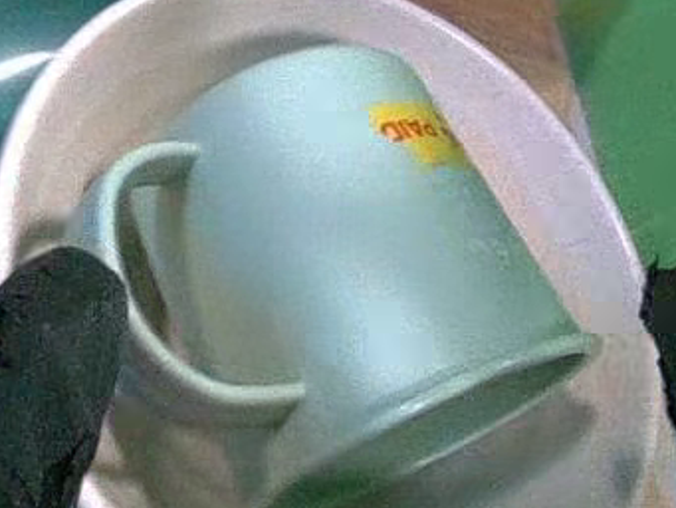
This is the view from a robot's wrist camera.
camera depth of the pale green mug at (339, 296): 135 millimetres.
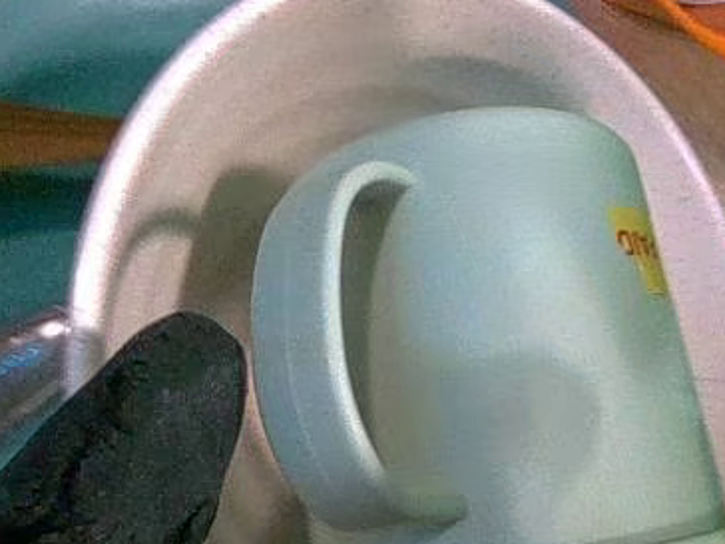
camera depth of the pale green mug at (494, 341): 114 millimetres.
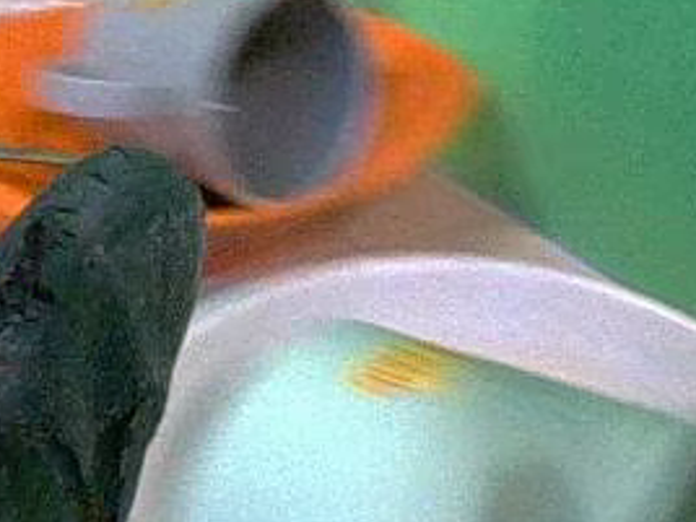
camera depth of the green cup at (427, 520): 158 millimetres.
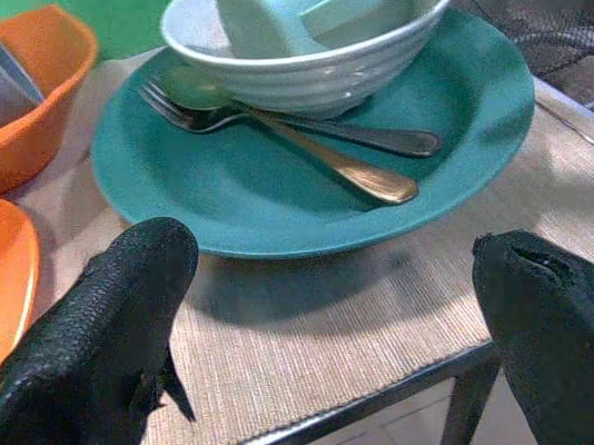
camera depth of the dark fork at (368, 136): 232 millimetres.
